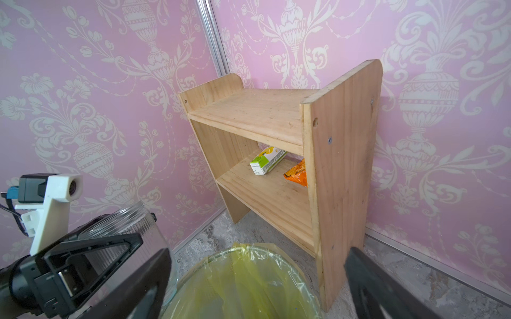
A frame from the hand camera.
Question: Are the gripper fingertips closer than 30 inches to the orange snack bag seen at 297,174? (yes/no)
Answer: Yes

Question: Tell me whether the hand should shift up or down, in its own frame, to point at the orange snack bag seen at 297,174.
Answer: Down

